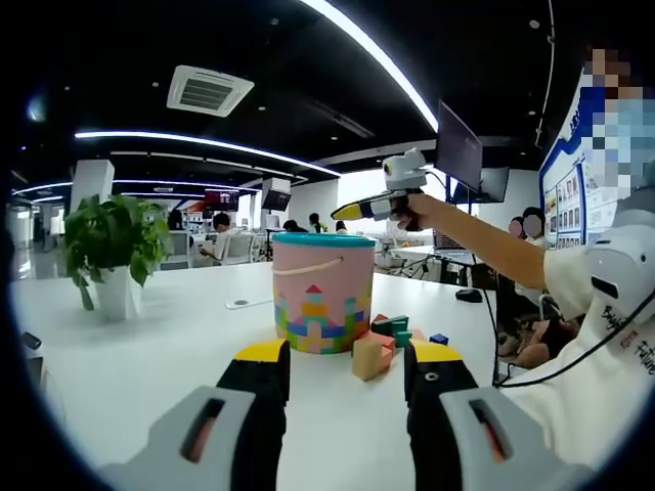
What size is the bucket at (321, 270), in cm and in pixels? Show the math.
Physical size ≈ 17.1 cm
Opposite edges: (274, 291), (370, 295)
Size in the image = sqrt((370 - 274)^2 + (295 - 291)^2) = 96 px
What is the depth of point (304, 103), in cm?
277.7
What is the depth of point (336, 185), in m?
5.957
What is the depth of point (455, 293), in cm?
66.7
